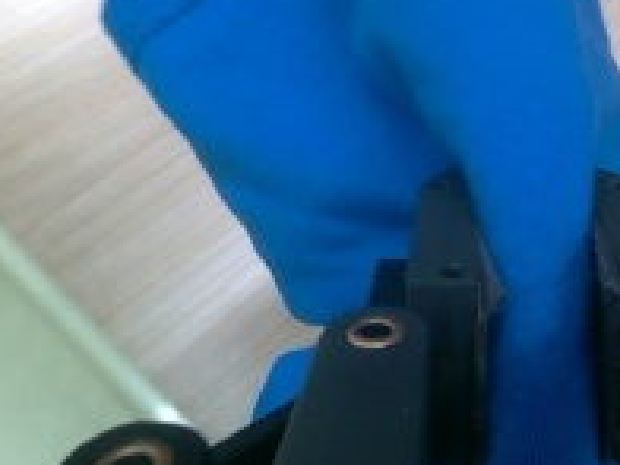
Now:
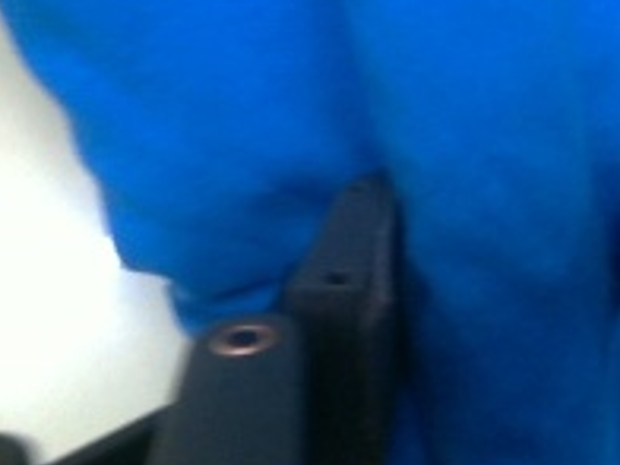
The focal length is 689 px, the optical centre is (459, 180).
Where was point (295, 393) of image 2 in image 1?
on the gripper
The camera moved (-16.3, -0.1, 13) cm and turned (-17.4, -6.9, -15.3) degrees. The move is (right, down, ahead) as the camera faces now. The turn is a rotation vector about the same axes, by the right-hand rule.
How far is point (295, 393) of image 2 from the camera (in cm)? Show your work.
In image 1: it moves with the camera, so can't triangulate
Depth by eye ≈ 5.8 cm
